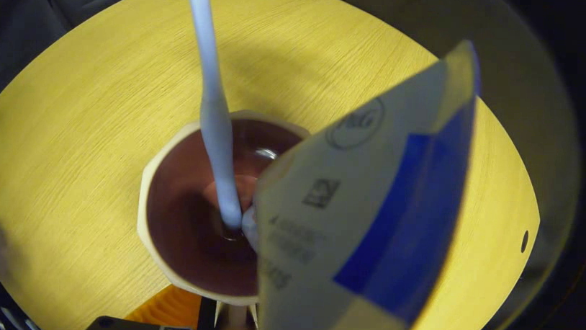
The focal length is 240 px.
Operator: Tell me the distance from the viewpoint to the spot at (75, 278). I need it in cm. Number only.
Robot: 10.8
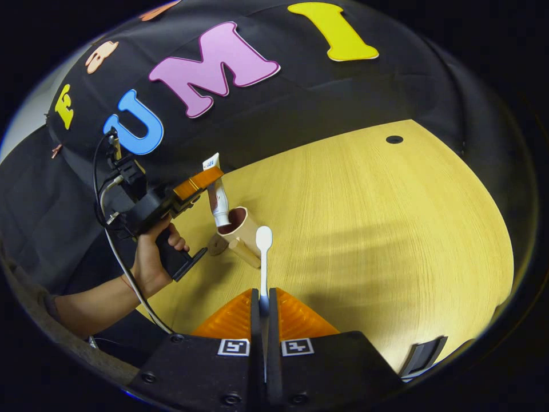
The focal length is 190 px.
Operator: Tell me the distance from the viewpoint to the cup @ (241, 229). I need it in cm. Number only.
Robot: 31.9
